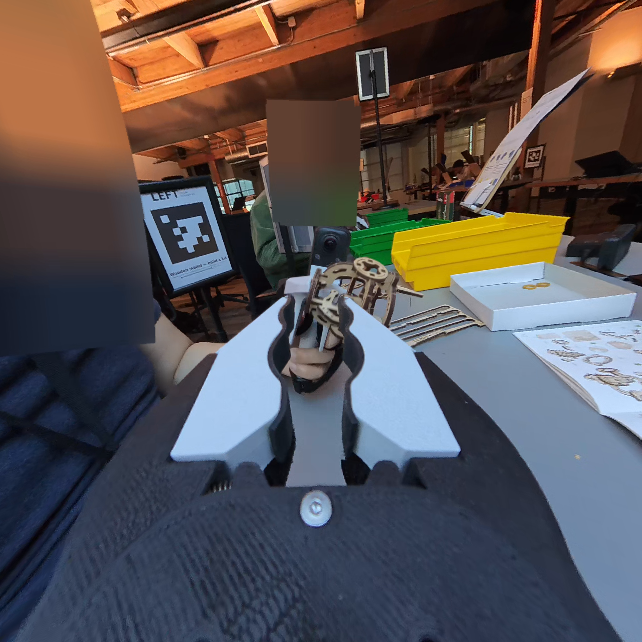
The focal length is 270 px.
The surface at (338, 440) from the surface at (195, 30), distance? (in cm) Approximately 577.1 centimetres
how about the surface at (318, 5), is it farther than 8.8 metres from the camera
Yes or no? No
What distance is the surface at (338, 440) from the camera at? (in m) Approximately 0.262 metres
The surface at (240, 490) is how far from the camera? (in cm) Approximately 5.3 centimetres
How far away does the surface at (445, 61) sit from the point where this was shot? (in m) Approximately 3.980 metres
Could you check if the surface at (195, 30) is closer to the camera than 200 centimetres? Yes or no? No
